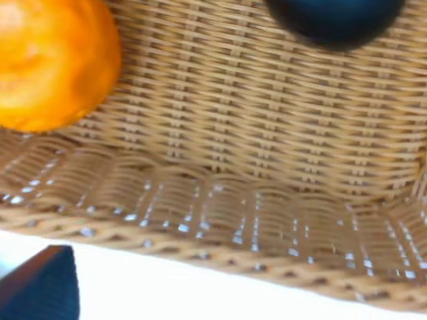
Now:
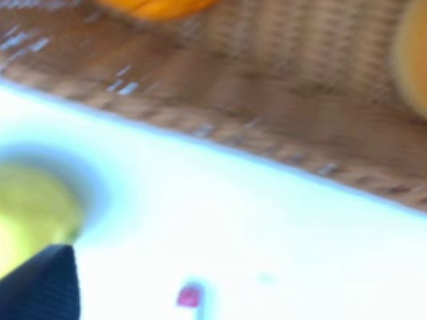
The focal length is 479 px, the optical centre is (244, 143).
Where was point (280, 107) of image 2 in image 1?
[164, 196]
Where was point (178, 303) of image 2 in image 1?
out of view
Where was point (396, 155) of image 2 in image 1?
[268, 231]
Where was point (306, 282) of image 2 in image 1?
out of view
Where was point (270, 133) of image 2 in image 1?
[146, 226]
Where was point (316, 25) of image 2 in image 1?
[199, 113]
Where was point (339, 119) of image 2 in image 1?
[221, 200]
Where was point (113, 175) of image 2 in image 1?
hidden
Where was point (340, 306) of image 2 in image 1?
out of view
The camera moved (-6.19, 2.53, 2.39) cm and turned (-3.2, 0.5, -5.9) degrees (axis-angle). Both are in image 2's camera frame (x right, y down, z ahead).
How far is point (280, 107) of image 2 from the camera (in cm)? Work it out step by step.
Same point in image 1: (164, 196)
Lens distortion: small
Corrected for the turn = (164, 196) rotated by (3.2, -0.5, 5.9) degrees = (156, 160)
Parallax in x = 156 − 280 = -124 px
Pixels from centre = 156 − 244 = -88 px
Depth = (focal length × move right − pixels from centre × move ahead) / parallax = (479 × (-6.19) − (-88) × 2.39) / (-124) = (-2965.01 − (-210.32)) / (-124) = -2754.69 / (-124) = 22.2 cm
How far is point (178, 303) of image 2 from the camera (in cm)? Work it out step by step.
Same point in image 1: out of view, so can't triangulate
Depth by eye ≈ 29.1 cm
